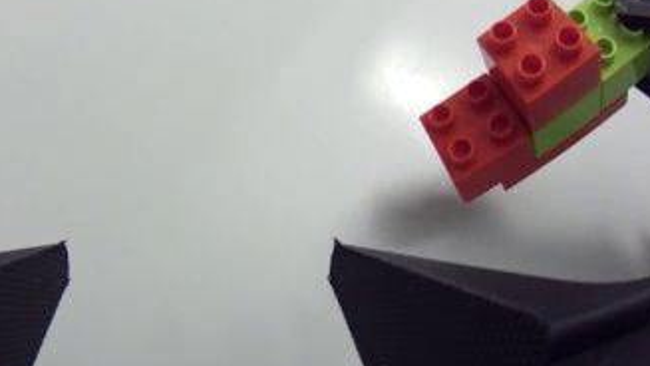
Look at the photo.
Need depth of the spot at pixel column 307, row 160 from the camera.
7.6 inches
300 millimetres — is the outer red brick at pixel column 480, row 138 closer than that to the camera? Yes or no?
Yes
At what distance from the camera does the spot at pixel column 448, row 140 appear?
5.9 inches
